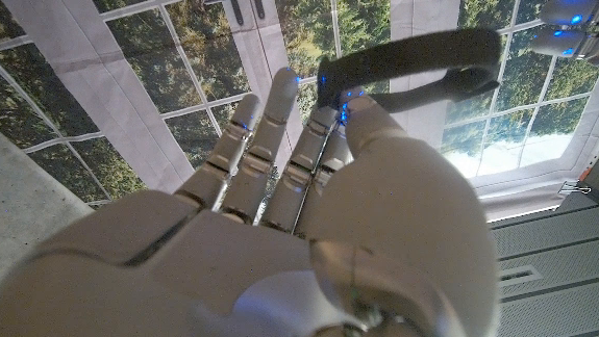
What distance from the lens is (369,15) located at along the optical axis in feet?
1.560

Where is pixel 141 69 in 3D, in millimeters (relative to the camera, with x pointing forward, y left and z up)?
(513, 336, 196)

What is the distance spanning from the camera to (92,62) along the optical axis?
1.646 ft

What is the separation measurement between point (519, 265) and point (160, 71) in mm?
1922

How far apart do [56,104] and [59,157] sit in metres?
0.153

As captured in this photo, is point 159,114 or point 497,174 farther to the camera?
point 497,174

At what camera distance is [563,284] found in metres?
1.231

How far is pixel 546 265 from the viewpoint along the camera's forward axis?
130.0 cm

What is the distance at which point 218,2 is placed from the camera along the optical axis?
17.84 inches

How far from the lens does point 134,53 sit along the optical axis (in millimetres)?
495

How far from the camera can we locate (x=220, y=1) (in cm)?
45.2

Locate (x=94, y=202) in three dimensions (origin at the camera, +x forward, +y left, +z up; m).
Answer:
(0.716, 0.608, -0.093)

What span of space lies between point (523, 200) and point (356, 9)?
2.731 feet

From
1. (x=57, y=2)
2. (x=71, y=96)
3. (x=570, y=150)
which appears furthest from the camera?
(x=570, y=150)

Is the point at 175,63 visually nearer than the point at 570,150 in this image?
Yes

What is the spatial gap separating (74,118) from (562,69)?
1.175m

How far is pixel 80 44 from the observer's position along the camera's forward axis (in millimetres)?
482

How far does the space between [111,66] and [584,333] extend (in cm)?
211.0

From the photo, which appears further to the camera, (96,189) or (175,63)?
(96,189)

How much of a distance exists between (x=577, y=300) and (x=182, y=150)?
1.982 metres

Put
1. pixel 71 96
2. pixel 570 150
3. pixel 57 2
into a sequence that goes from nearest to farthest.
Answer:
1. pixel 57 2
2. pixel 71 96
3. pixel 570 150

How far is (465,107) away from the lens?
1.939 ft

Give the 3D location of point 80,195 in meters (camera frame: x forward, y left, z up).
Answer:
(0.700, 0.632, -0.072)
